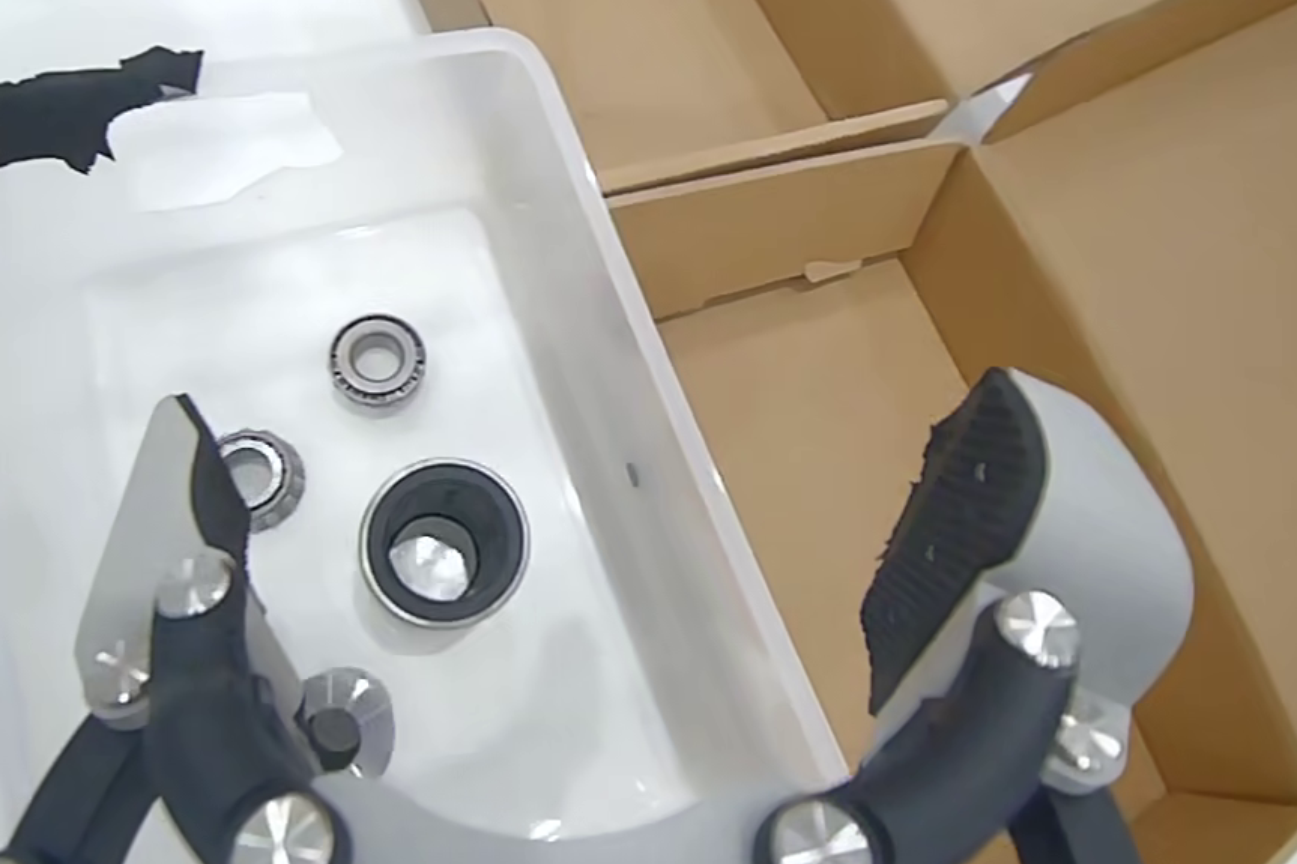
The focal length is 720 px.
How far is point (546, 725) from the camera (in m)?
0.270
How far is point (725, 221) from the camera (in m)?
0.306
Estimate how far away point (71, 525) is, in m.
0.255
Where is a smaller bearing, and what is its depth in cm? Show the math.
Position in the image: (265, 475)
Edges: (250, 430), (285, 518)
Size in pixels = √((285 − 250)² + (518 − 430)²) = 95 px
Actual size ≈ 3.5 cm
Distance from the camera = focal length × actual size / size in pixels = 720 × 3.5 / 95 = 26.5 cm
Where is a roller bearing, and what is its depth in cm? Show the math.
Position in the image: (376, 364)
Edges: (329, 362), (424, 362)
Size in pixels = 424 − 329 = 95 px
Actual size ≈ 3.7 cm
Distance from the camera = focal length × actual size / size in pixels = 720 × 3.7 / 95 = 28.0 cm
